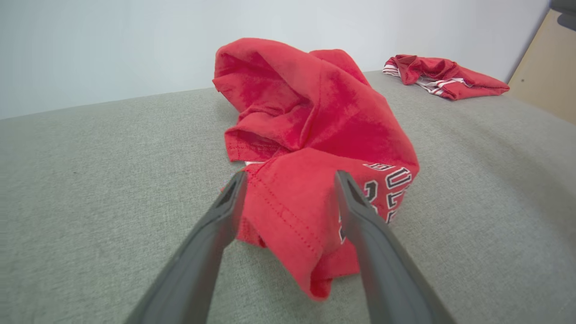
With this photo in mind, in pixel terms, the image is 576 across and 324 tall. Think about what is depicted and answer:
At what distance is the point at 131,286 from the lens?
0.404ft

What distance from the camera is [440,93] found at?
0.36 metres

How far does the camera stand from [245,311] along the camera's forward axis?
12.2cm

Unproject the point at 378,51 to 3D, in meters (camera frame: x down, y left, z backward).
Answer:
(-0.359, -0.271, -0.633)

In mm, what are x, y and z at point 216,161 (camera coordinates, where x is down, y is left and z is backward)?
(-9, 66, -202)

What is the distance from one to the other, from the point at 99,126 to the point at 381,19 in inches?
27.22

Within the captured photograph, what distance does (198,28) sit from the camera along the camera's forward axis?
0.44 m

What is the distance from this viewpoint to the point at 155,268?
131mm

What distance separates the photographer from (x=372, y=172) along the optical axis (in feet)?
0.43

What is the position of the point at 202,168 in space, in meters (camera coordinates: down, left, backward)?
(-0.002, 0.077, -0.194)

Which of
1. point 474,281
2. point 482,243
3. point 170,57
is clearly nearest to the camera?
point 474,281

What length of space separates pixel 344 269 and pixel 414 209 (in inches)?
3.72

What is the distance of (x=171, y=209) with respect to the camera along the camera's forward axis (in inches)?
6.32

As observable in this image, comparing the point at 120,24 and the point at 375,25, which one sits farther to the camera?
the point at 375,25

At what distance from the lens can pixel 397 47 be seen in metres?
0.65

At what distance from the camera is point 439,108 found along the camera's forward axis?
1.121ft

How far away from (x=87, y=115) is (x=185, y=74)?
0.26 m

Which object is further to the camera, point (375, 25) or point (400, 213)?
point (375, 25)

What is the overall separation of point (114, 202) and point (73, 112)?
8.41 inches

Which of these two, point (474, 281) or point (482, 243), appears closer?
point (474, 281)

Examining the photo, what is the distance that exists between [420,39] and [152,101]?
767 mm

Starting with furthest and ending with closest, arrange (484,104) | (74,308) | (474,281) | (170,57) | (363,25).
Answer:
(363,25) → (170,57) → (484,104) → (474,281) → (74,308)

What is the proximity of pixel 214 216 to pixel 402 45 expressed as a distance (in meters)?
0.79
